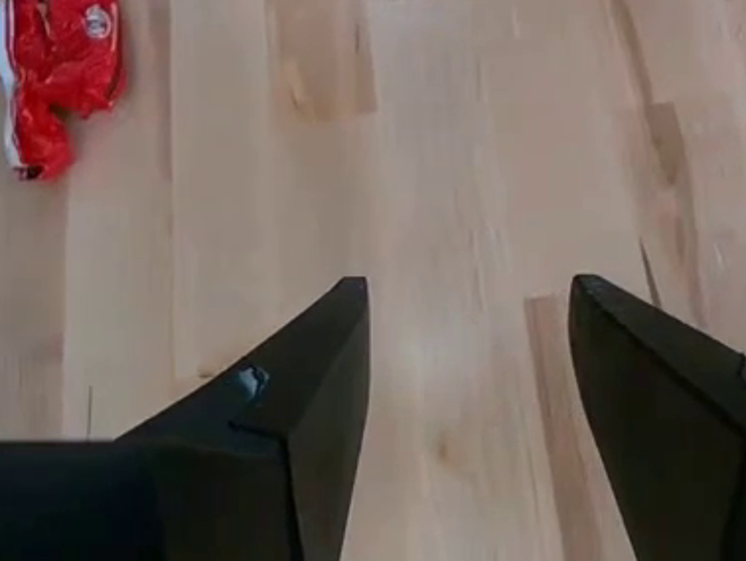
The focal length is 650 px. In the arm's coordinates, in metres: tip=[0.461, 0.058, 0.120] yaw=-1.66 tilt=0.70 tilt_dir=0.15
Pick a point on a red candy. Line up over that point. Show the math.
Red candy: at (48, 40)
Where the gripper would land: (525, 363)
Gap right in the image ≈ -0.187 m
Gap up in the image ≈ 0.128 m
Image right, in the arm's axes = (cos(yaw), sin(yaw)) = (cos(-1.66), sin(-1.66)) = (-0.089, -0.996)
Image up, in the arm's axes = (-sin(yaw), cos(yaw)) = (0.996, -0.089)
Move = gap right * image right + gap up * image up = -0.187 * (-0.089, -0.996) + 0.128 * (0.996, -0.089) = (0.144, 0.175) m
New position = tip + move = (0.461, 0.058) + (0.144, 0.175) = (0.605, 0.233) m
Distance to move = sqrt(0.144^2 + 0.175^2) = 0.227 m
Lined up before the move (within 0.02 m)? 0.227 >= 0.02, so no
